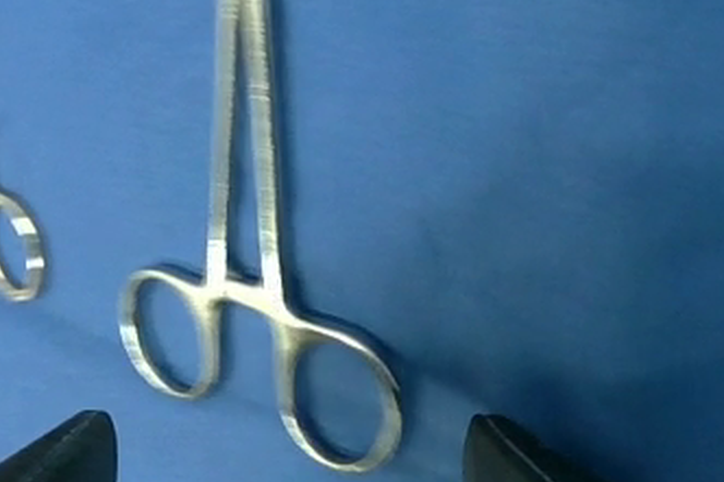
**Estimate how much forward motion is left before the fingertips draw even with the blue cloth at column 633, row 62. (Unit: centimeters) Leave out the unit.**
1.3

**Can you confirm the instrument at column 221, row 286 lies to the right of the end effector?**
no

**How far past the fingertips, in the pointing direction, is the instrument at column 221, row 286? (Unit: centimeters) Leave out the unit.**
3.3

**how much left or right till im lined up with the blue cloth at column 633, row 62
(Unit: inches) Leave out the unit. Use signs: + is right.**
1.8

